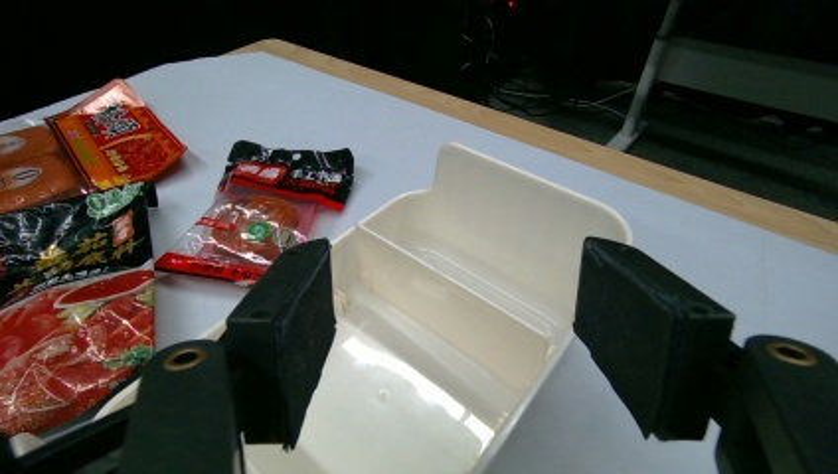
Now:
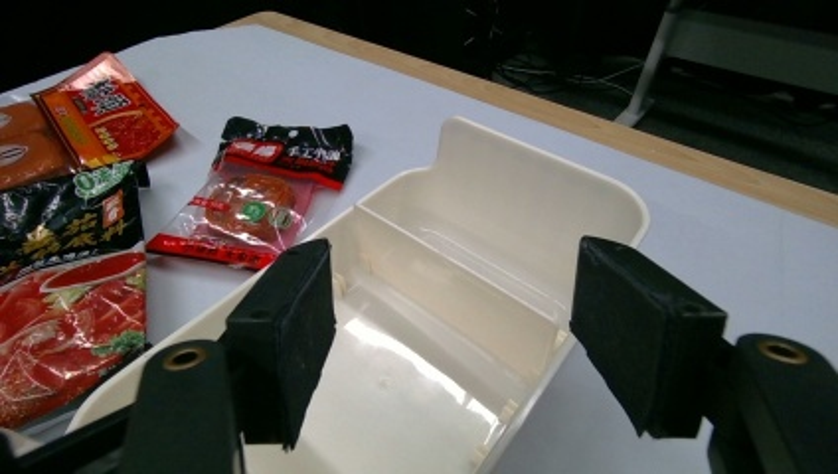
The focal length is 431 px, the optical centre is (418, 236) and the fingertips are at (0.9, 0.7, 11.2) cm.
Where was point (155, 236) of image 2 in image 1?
[163, 254]
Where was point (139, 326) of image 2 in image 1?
[148, 341]
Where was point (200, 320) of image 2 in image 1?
[207, 334]
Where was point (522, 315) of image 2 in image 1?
[516, 330]
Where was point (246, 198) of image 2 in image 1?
[251, 218]
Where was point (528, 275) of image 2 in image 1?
[522, 293]
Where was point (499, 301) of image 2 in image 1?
[492, 316]
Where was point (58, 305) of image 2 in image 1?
[71, 320]
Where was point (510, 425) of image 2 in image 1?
[500, 429]
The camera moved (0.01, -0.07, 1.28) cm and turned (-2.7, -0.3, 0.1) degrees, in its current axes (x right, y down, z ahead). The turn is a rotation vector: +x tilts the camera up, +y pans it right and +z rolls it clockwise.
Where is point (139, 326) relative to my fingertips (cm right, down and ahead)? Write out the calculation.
In image 1: (148, 341)
Lens distortion: small
With the camera's turn undone = (148, 341) rotated by (2.7, 0.3, -0.1) degrees = (154, 320)
Parallax in x = 154 - 139 = 15 px
Pixels from centre = 154 - 418 = -264 px
Depth = (focal length · move right - pixels from centre · move ahead) / parallax = (431 · 0.01 - (-264) · 1.28) / 15 = (4.31 - (-337.92)) / 15 = 342.23 / 15 = 22.8 cm
Right of the camera = (x - centre x) · depth / focal length = (139 - 418) · 22.8 / 431 = -14.8 cm
Down from the camera = (y - centre y) · depth / focal length = (326 - 236) · 22.8 / 431 = 4.8 cm
From the fingertips = (right, down, depth) - fingertips = (-14.8, 4.8, 22.8) - (0.9, 0.7, 11.2) = (-15.7, 4.1, 11.6) cm
Between the fingers? no
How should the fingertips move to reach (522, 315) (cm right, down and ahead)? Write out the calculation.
In image 1: (516, 330)
Lens distortion: small
With the camera's turn undone = (516, 330) rotated by (2.7, 0.3, -0.1) degrees = (518, 309)
Parallax in y = 309 - 315 = -6 px, too small to triangulate
Depth by eye ≈ 19.4 cm
Right of the camera = (x - centre x) · depth / focal length = (522 - 418) · 19.4 / 431 = 4.7 cm
Down from the camera = (y - centre y) · depth / focal length = (315 - 236) · 19.4 / 431 = 3.6 cm
From the fingertips = (right, down, depth) - fingertips = (4.7, 3.6, 19.4) - (0.9, 0.7, 11.2) = (3.8, 2.9, 8.2) cm
Between the fingers? no
